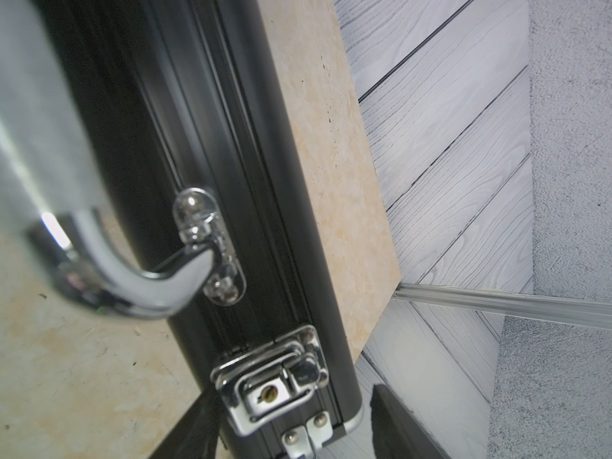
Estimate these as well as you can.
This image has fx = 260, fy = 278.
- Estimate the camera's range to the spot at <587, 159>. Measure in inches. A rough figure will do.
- 16in
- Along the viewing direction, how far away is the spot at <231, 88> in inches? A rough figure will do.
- 3in
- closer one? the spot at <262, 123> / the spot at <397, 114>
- The spot at <262, 123>
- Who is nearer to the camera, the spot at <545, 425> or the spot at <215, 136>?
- The spot at <215, 136>
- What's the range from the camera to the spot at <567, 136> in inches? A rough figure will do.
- 16in
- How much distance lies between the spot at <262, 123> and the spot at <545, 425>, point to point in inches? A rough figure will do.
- 21in
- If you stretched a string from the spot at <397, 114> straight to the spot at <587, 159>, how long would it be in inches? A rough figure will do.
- 11in
